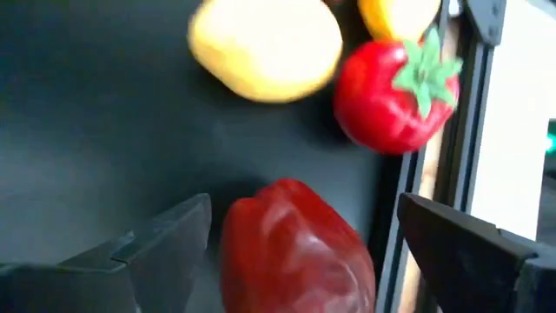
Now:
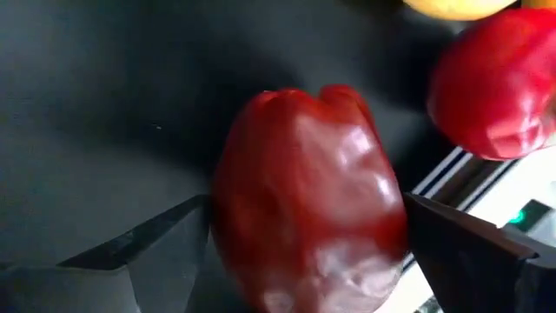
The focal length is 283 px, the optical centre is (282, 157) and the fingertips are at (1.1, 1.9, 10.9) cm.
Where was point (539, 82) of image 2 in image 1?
[391, 90]
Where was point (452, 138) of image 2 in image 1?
[379, 150]
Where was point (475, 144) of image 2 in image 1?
[392, 146]
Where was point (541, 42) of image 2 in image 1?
[376, 67]
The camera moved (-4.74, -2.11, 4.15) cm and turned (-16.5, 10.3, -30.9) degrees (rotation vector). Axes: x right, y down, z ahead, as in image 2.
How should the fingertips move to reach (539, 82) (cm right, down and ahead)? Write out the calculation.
Match in image 1: (391, 90)
Lens distortion: small
Without the rotation = (391, 90) rotated by (16.5, -10.3, 30.9) degrees = (385, 64)
Parallax in x = 385 - 539 = -154 px
Pixels from centre = 385 - 282 = 103 px
Depth = (focal length * move right - pixels from centre * move ahead) / parallax = (283 * (-4.74) - 103 * 4.15) / (-154) = (-1341.42 - 427.45) / (-154) = -1768.87 / (-154) = 11.5 cm
Right of the camera ~ 10.6 cm
Down from the camera ~ -3.1 cm
From the fingertips = (right, down, depth) - fingertips = (10.6, -3.1, 11.5) - (1.1, 1.9, 10.9) = (9.5, -5.0, 0.6) cm
Between the fingers? no
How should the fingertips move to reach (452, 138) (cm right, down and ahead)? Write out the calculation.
Match in image 1: (379, 150)
Lens distortion: small
Without the rotation = (379, 150) rotated by (16.5, -10.3, 30.9) degrees = (340, 109)
Parallax in x = 340 - 452 = -112 px
Pixels from centre = 340 - 282 = 58 px
Depth = (focal length * move right - pixels from centre * move ahead) / parallax = (283 * (-4.74) - 58 * 4.15) / (-112) = (-1341.42 - 240.7) / (-112) = -1582.12 / (-112) = 14.1 cm
Right of the camera = (x - centre x) * depth / focal length = (452 - 282) * 14.1 / 283 = 8.5 cm
Down from the camera = (y - centre y) * depth / focal length = (138 - 157) * 14.1 / 283 = -0.9 cm
From the fingertips = (right, down, depth) - fingertips = (8.5, -0.9, 14.1) - (1.1, 1.9, 10.9) = (7.4, -2.8, 3.2) cm
Between the fingers? no
